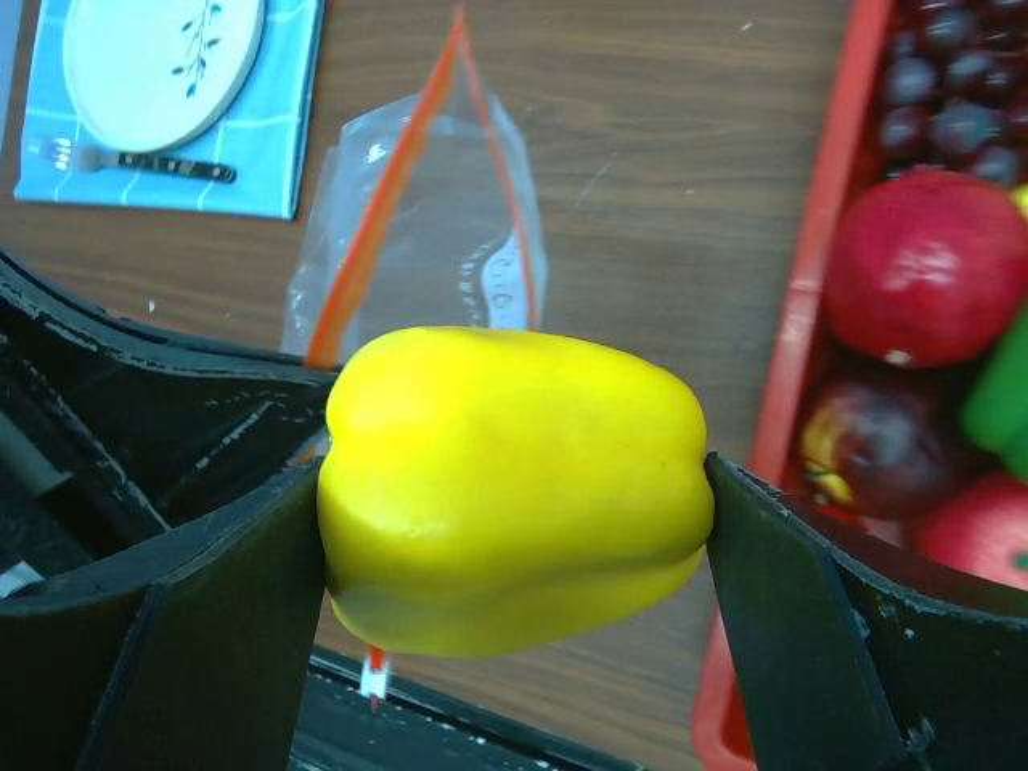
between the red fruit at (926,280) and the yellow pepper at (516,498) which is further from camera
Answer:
The red fruit
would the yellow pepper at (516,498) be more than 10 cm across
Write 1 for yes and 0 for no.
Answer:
0
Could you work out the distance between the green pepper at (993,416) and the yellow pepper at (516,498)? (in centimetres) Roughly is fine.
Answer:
~21 cm
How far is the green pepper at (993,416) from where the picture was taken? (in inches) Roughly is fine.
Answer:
~9 in
